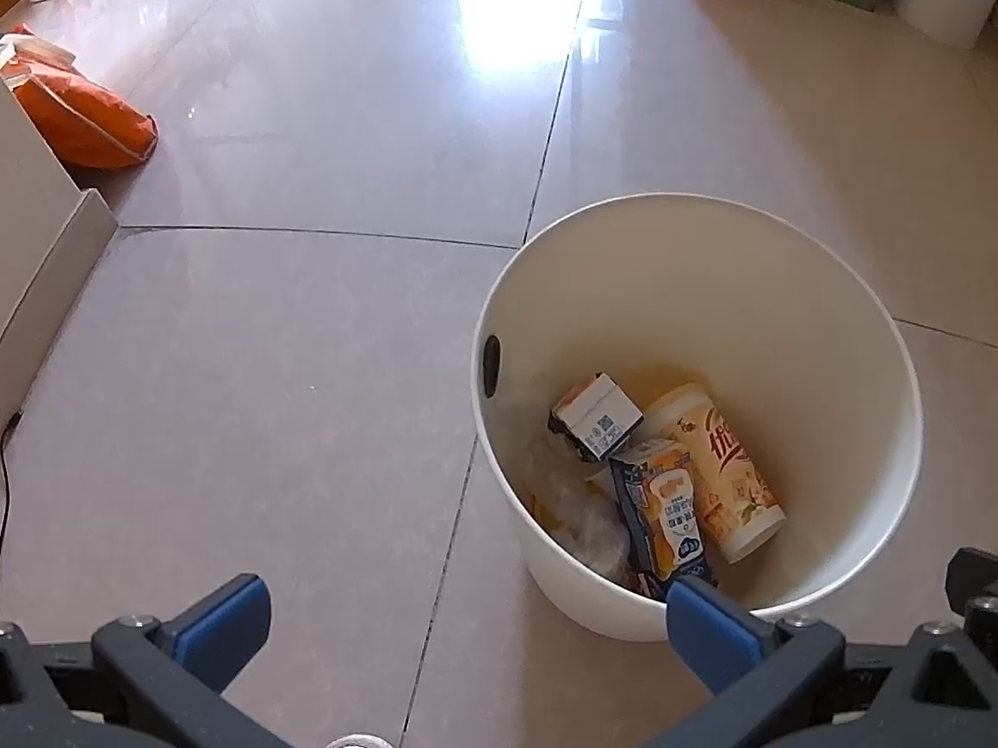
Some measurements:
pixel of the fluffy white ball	No fluffy white ball in this image.
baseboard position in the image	<46, 300>
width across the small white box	0.05 m.
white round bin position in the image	<701, 266>
